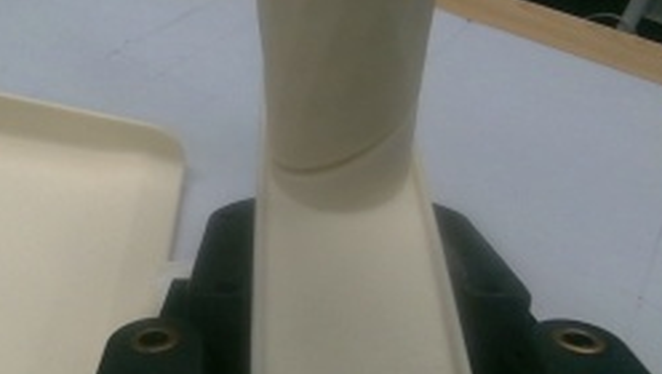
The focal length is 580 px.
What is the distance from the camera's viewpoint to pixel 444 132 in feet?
0.834

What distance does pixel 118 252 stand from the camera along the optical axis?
182mm

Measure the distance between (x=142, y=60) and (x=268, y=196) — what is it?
200 millimetres

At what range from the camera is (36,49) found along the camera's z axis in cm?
26.7

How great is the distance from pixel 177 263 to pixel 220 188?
38 millimetres

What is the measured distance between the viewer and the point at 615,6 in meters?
1.507

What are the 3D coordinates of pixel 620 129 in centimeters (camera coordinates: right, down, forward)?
(12.8, -2.5, 27.1)

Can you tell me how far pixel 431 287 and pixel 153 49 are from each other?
0.762 feet

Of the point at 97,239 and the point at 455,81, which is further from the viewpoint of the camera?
the point at 455,81

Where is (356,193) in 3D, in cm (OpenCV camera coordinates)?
(0.4, 0.1, 9.5)

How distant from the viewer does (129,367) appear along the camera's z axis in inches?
2.51

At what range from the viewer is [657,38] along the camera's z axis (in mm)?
1473

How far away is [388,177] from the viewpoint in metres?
0.097

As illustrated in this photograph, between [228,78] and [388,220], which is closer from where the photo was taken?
[388,220]

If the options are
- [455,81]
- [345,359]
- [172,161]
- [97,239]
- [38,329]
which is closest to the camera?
[345,359]

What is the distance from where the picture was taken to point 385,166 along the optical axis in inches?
3.78

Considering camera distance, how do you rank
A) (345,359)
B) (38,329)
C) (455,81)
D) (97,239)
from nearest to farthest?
1. (345,359)
2. (38,329)
3. (97,239)
4. (455,81)

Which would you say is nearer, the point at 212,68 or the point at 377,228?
the point at 377,228

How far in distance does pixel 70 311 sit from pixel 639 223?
0.202m

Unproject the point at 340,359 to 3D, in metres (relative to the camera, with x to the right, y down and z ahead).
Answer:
(0.001, 0.023, 0.075)

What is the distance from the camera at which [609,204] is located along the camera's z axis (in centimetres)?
23.1

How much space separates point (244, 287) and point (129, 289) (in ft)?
0.337

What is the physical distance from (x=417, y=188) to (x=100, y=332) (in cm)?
10.9
